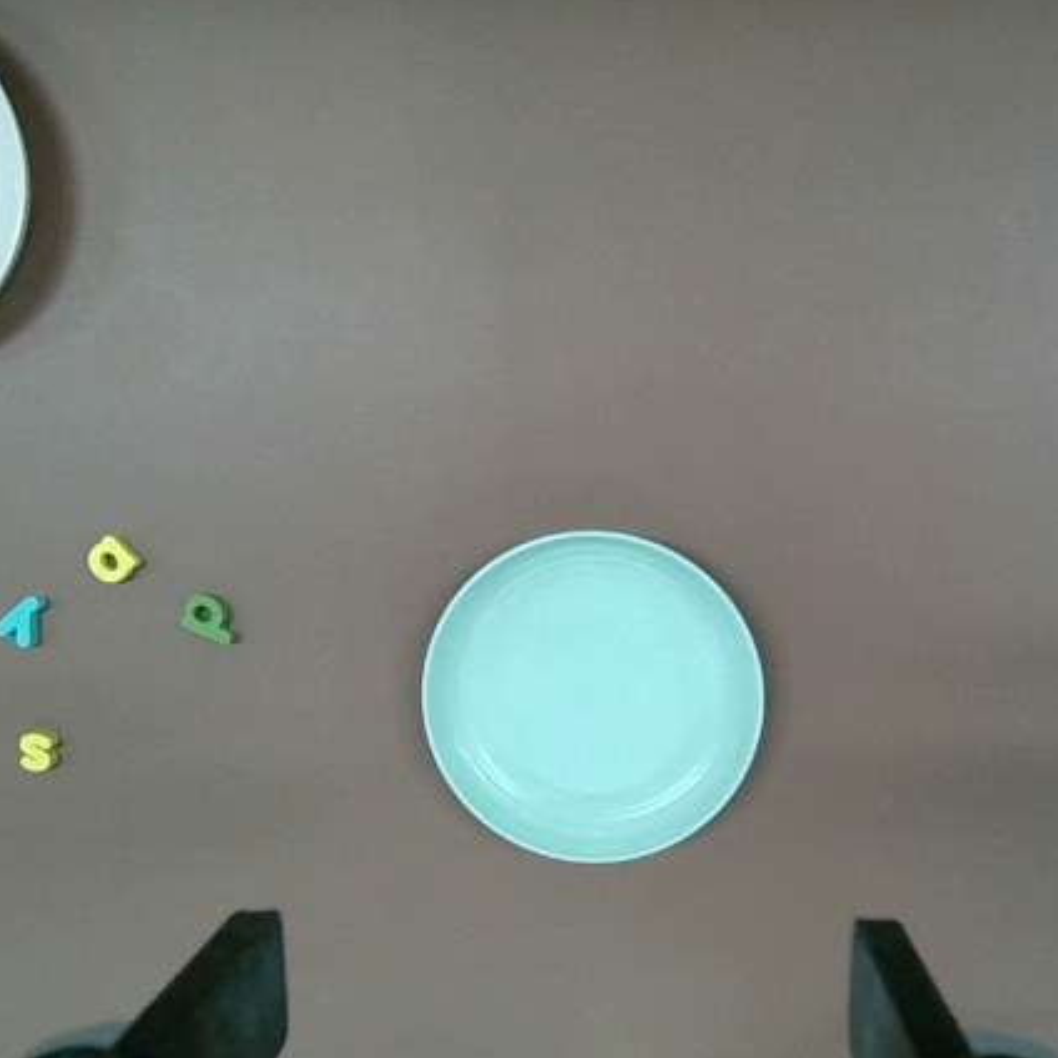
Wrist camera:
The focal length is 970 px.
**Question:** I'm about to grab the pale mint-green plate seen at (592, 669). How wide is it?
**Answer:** 7.8 in

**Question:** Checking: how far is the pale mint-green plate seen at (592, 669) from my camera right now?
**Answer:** 22.8 in

